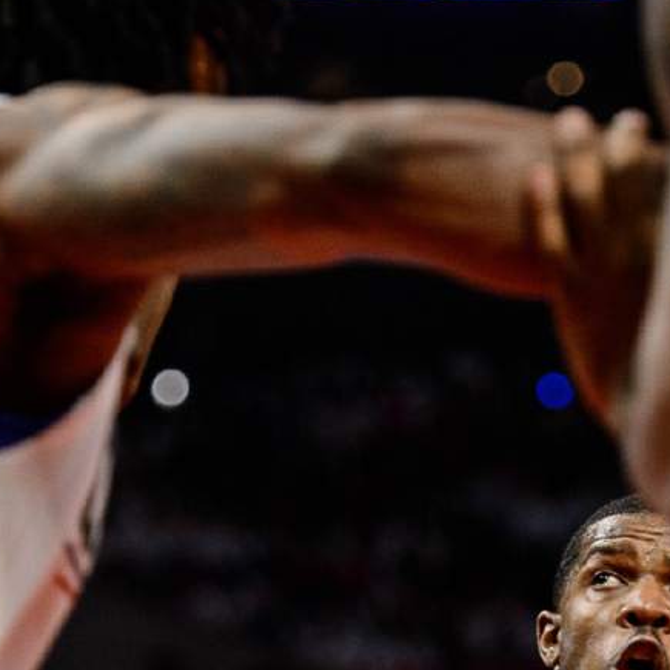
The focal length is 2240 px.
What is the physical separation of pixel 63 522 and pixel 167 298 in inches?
19.2

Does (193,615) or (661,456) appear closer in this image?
(661,456)

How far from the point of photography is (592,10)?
2007 cm

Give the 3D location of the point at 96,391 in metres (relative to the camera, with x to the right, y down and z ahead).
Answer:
(-0.25, 0.06, 2.35)

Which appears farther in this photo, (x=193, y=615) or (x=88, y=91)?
(x=193, y=615)

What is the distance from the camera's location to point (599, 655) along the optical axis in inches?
158

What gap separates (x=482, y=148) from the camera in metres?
2.04

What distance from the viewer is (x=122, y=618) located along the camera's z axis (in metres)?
18.9

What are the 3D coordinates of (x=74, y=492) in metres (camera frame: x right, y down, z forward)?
(-0.28, 0.17, 2.39)

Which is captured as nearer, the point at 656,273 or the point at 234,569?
the point at 656,273

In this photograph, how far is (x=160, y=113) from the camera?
2159 mm

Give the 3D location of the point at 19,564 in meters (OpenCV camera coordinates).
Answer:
(-0.33, 0.24, 2.33)

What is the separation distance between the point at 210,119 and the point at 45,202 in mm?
179

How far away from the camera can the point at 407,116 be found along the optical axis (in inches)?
81.6

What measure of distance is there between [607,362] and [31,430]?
63 centimetres

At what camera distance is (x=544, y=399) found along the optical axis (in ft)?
72.6

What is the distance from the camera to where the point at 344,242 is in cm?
212

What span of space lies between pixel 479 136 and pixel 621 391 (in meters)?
0.27

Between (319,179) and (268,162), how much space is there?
0.17ft

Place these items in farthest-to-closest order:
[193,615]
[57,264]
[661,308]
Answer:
[193,615]
[57,264]
[661,308]

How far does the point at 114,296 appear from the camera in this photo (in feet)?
7.54

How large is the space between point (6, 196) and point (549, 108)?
2105 cm

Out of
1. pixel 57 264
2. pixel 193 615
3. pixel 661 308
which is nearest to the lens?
pixel 661 308
